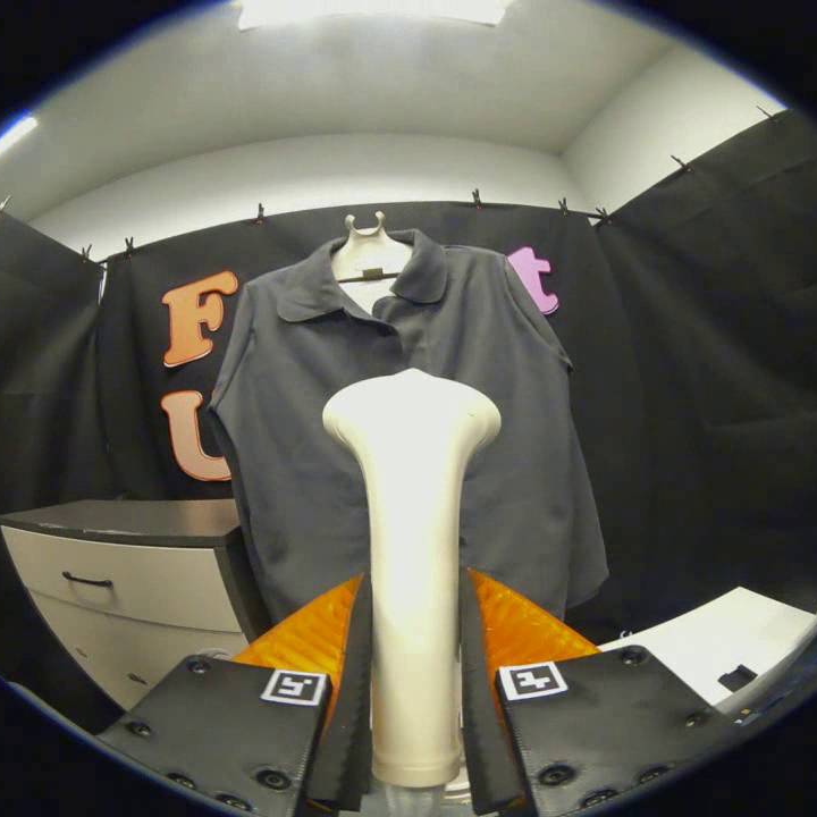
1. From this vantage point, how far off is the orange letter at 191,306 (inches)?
40.0 inches
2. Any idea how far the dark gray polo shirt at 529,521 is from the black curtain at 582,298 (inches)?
43.9 inches
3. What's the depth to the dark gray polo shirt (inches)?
16.1 inches
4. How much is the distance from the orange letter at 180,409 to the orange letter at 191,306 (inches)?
15.4 inches
